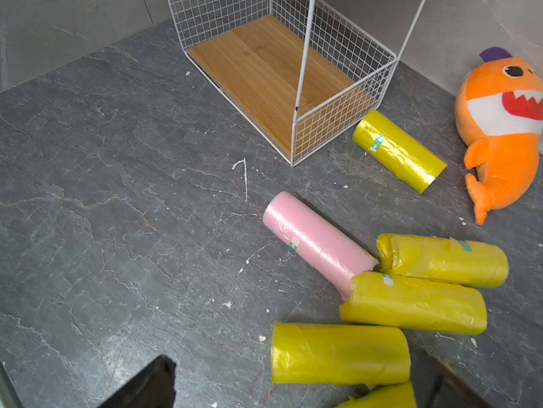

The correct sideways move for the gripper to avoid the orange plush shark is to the left.
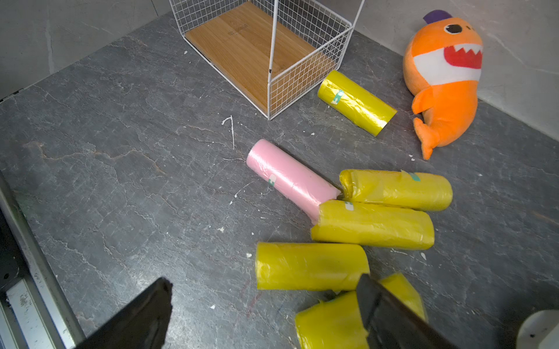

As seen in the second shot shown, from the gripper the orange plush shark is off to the right.
